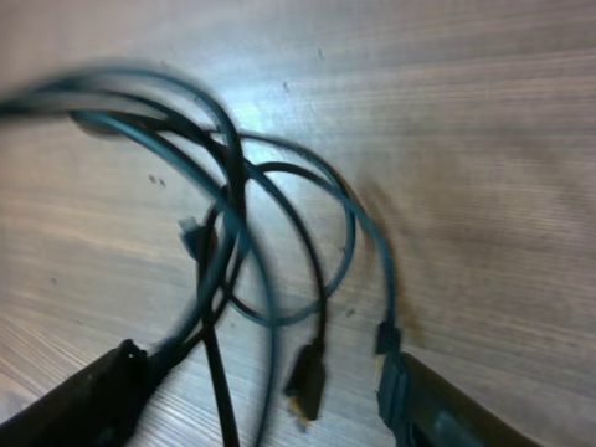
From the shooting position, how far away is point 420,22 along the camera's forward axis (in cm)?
24.1

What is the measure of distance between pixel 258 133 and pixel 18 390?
1.628ft

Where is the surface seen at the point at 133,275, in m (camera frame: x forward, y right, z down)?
(0.376, -0.159, 0.050)

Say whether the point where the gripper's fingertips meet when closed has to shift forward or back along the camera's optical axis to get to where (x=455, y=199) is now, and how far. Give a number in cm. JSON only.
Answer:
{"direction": "forward", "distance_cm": 14.4}

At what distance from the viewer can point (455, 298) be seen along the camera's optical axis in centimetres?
24.2

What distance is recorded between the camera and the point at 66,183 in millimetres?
422

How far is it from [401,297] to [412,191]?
0.214ft

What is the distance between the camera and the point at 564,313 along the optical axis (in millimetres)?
217

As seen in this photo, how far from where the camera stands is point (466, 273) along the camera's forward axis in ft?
0.781

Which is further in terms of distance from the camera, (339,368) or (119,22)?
(119,22)

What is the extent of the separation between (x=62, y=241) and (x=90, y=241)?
5.2cm

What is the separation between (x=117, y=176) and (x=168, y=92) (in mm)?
101

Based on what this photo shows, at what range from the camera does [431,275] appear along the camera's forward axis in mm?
247

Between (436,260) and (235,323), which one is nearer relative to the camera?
(436,260)

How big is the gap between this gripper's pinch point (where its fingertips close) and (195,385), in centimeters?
28.5

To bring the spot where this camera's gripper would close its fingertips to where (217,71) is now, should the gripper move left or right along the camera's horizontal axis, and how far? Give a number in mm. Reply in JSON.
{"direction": "left", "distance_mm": 55}

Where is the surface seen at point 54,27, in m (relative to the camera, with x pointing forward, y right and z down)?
(0.416, -0.268, -0.215)

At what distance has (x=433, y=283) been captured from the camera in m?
0.247

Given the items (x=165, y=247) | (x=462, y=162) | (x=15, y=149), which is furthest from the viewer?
(x=15, y=149)

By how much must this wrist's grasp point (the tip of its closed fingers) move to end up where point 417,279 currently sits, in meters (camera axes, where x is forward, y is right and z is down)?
(0.156, 0.081, 0.000)

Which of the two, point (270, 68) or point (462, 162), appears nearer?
point (462, 162)

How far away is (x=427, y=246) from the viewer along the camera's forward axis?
0.247 meters

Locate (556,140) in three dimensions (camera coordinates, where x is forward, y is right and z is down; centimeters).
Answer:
(21.5, 13.0, -4.2)

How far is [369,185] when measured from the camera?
0.262 m

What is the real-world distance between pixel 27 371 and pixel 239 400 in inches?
13.65

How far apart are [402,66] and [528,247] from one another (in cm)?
12.4

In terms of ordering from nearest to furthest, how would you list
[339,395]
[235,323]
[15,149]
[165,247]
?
[339,395]
[235,323]
[165,247]
[15,149]
